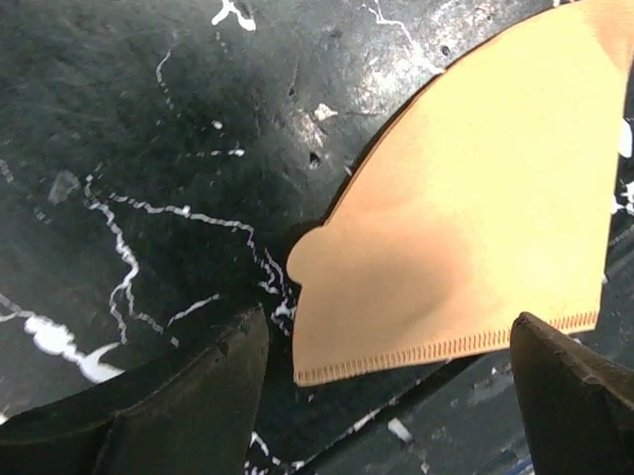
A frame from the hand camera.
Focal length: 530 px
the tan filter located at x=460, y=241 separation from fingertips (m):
0.040
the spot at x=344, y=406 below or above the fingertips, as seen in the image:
below
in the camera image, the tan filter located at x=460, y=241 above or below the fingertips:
above
